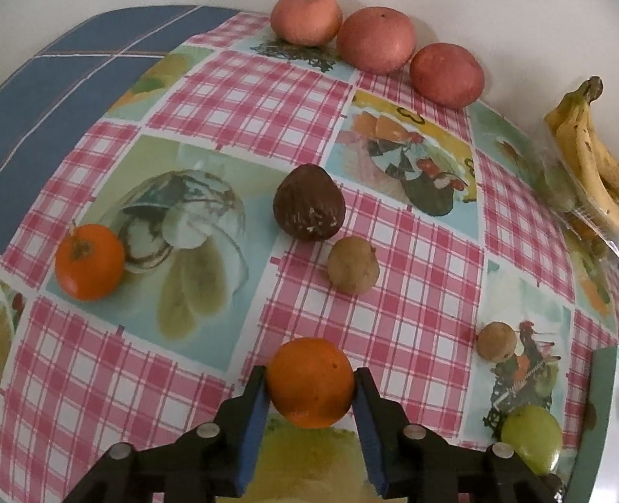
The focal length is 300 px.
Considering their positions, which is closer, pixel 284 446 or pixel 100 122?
pixel 284 446

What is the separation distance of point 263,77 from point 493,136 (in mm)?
243

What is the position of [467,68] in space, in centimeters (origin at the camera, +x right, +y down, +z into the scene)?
(14.7, -18.1, 21.8)

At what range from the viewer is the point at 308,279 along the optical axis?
0.15 m

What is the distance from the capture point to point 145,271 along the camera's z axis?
0.13 metres

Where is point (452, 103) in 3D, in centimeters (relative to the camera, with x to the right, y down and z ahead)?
(14.0, -15.3, 25.0)

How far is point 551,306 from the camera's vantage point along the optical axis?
0.18m

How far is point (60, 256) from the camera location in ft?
0.32

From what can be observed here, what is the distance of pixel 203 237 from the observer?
0.472 ft

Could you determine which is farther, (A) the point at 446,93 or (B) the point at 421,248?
(A) the point at 446,93

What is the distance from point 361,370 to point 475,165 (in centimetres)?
20.7

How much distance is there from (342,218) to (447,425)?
0.12 metres

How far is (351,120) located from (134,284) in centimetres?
17.7

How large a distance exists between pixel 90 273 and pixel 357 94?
0.23 meters

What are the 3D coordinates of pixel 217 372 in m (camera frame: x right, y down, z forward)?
(-0.040, 0.051, 0.118)

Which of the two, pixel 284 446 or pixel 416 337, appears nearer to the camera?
pixel 284 446

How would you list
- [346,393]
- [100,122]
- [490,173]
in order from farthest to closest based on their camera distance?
[490,173] → [100,122] → [346,393]

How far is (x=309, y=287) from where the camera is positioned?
0.14 meters

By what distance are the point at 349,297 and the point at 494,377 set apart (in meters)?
0.11

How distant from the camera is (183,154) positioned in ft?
0.54

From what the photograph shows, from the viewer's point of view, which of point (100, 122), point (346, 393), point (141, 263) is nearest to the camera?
point (346, 393)

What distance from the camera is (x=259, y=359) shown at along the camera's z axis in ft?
0.41

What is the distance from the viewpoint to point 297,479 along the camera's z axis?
103mm
